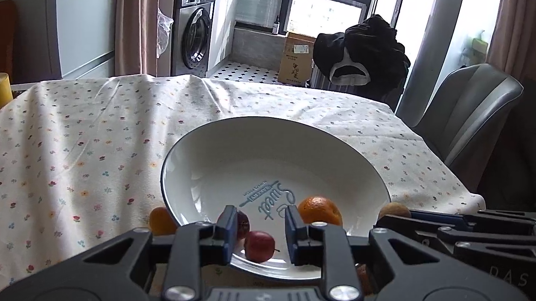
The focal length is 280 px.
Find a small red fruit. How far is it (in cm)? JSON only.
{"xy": [260, 245], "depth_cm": 18.1}
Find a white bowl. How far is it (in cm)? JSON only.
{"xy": [258, 164], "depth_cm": 30.2}
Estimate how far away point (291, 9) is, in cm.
262.5
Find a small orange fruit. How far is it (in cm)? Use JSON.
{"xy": [314, 209], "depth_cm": 21.1}
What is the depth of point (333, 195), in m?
0.28
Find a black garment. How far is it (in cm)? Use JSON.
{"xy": [371, 42], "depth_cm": 110.5}
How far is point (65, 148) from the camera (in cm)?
27.2
